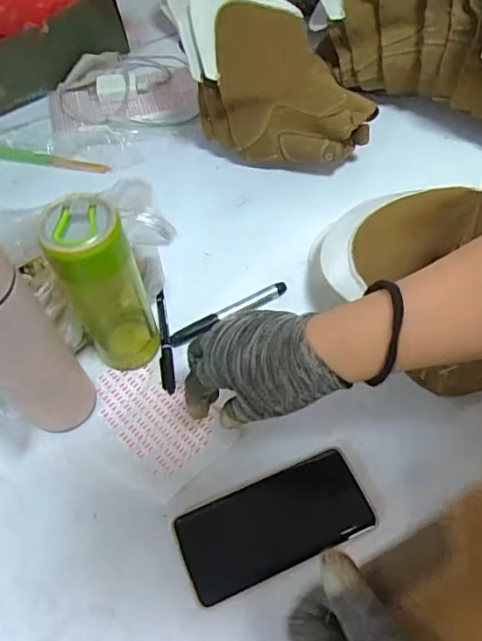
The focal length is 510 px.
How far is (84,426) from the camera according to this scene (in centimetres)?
49.5

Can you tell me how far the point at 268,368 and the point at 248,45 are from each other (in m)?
0.469

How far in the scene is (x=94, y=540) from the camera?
1.440ft

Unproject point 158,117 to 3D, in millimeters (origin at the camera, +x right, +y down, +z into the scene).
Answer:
(-124, -303, 760)

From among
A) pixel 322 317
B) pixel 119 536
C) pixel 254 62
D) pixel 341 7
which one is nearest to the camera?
pixel 322 317

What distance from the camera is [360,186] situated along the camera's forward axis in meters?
0.680

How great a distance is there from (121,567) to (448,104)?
703 millimetres

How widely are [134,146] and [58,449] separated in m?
0.435

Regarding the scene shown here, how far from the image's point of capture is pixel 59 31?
703 mm

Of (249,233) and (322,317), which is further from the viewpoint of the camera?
(249,233)

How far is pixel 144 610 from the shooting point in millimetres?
411

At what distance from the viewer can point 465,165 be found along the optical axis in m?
0.685

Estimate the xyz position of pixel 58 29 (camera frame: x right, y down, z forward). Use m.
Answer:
(-0.252, -0.401, 0.700)

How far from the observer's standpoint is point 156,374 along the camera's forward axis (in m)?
0.521

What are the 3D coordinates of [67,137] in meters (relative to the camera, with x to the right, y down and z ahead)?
(-0.250, -0.262, 0.729)

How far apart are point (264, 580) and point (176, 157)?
54.5cm

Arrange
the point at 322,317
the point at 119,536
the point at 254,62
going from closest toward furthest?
the point at 322,317 → the point at 119,536 → the point at 254,62

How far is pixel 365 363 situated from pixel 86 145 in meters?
0.560

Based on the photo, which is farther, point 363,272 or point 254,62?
point 254,62

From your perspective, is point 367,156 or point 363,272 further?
point 367,156

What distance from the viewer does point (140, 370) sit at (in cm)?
52.3

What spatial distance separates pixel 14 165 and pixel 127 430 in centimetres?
44.6

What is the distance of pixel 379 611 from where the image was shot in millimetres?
259
